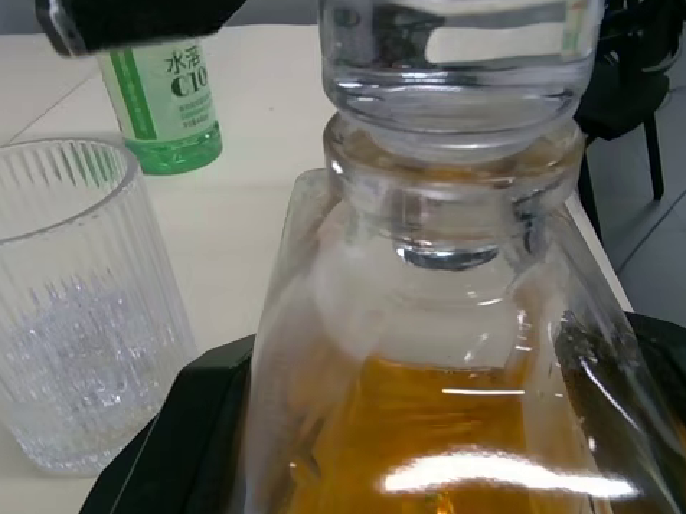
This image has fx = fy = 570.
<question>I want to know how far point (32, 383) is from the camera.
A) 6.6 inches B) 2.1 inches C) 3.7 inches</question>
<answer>A</answer>
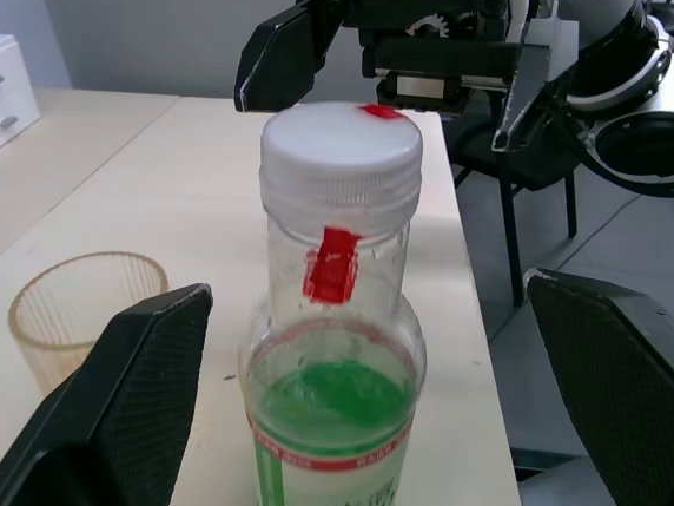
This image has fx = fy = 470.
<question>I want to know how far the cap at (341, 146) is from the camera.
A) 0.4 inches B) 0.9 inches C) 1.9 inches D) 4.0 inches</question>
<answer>D</answer>
